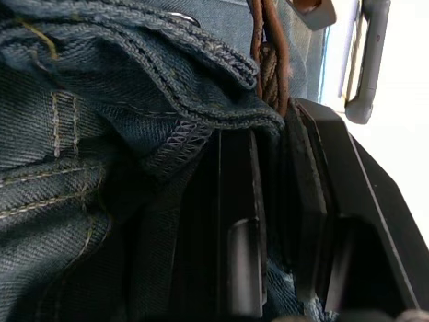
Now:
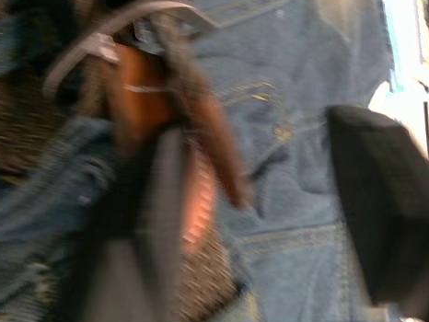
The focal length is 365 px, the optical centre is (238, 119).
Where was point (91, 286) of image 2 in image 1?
on the gripper
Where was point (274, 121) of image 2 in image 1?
hidden
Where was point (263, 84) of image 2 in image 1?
hidden
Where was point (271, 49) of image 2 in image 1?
hidden
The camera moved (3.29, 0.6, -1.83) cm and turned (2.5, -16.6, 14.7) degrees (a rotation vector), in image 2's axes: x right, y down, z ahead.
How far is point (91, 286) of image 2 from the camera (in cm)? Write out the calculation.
Match in image 1: it moves with the camera, so can't triangulate
Depth by eye: about 6.2 cm
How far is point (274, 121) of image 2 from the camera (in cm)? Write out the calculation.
Match in image 1: hidden, so can't triangulate
Depth by eye: about 20.3 cm
